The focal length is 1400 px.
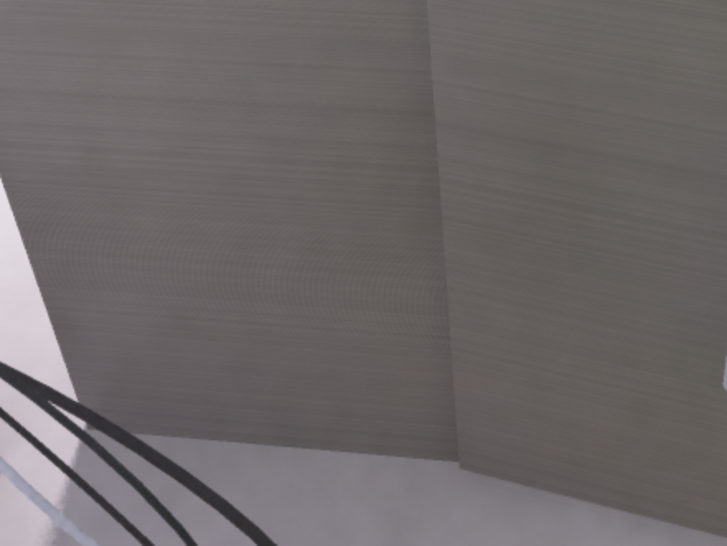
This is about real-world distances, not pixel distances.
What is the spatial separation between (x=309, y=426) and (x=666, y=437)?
0.769 feet

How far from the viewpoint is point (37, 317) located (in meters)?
1.027

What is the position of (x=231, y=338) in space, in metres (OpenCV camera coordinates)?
(-0.080, 0.040, 0.852)

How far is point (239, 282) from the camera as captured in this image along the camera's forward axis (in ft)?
2.680

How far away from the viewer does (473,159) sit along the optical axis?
0.704m

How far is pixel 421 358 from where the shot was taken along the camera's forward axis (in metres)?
0.831

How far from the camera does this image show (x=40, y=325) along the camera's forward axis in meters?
1.020

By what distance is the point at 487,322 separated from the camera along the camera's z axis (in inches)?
30.78

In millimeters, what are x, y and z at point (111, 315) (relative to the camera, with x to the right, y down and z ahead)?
(-152, 26, 859)

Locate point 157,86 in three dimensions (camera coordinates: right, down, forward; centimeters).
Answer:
(-10.6, -9.6, 72.8)

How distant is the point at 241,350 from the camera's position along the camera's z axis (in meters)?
0.858

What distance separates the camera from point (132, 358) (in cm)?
88.3

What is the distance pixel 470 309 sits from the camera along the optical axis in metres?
0.780
